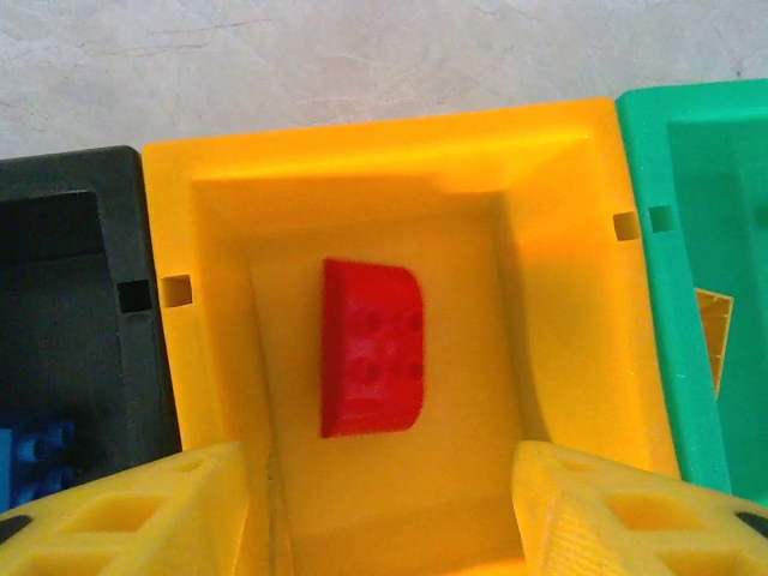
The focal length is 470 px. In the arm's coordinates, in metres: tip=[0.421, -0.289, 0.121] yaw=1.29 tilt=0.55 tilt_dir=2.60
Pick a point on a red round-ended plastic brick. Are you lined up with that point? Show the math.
Red round-ended plastic brick: at (373, 348)
Where the gripper would land: (353, 417)
Offset right in the image: about 0.006 m
Offset up in the image: about 0.022 m
Image right, in the arm's axes = (cos(yaw), sin(yaw)) = (cos(1.29), sin(1.29)) = (0.277, 0.961)
Image up, in the arm's axes = (-sin(yaw), cos(yaw)) = (-0.961, 0.277)
Move = offset right * image right + offset up * image up = 0.006 * (0.277, 0.961) + 0.022 * (-0.961, 0.277) = (-0.019, 0.012) m
New position = tip + move = (0.421, -0.289) + (-0.019, 0.012) = (0.402, -0.277) m
Length of the move = sqrt((-0.019)^2 + 0.012^2) = 0.022 m
Lined up (within 0.02 m)? 0.022 >= 0.02, so no
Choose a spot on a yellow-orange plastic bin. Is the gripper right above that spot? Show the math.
Yellow-orange plastic bin: at (564, 157)
Where the gripper would land: (353, 417)
Offset right in the image: about 0.058 m
Offset up in the image: about 0.075 m
Image right, in the arm's axes = (cos(yaw), sin(yaw)) = (cos(1.29), sin(1.29)) = (0.277, 0.961)
Image up, in the arm's axes = (-sin(yaw), cos(yaw)) = (-0.961, 0.277)
Move = offset right * image right + offset up * image up = 0.058 * (0.277, 0.961) + 0.075 * (-0.961, 0.277) = (-0.056, 0.077) m
New position = tip + move = (0.421, -0.289) + (-0.056, 0.077) = (0.365, -0.212) m
Length of the move = sqrt((-0.056)^2 + 0.077^2) = 0.095 m
Lined up (within 0.02 m)? 0.095 >= 0.02, so no
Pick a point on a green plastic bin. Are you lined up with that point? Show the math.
Green plastic bin: at (684, 180)
Where the gripper would land: (353, 417)
Offset right in the image: about 0.151 m
Offset up in the image: about 0.090 m
Image right, in the arm's axes = (cos(yaw), sin(yaw)) = (cos(1.29), sin(1.29)) = (0.277, 0.961)
Image up, in the arm's axes = (-sin(yaw), cos(yaw)) = (-0.961, 0.277)
Move = offset right * image right + offset up * image up = 0.151 * (0.277, 0.961) + 0.090 * (-0.961, 0.277) = (-0.045, 0.170) m
New position = tip + move = (0.421, -0.289) + (-0.045, 0.170) = (0.376, -0.119) m
Length of the move = sqrt((-0.045)^2 + 0.170^2) = 0.176 m
Lined up (within 0.02 m)? 0.176 >= 0.02, so no
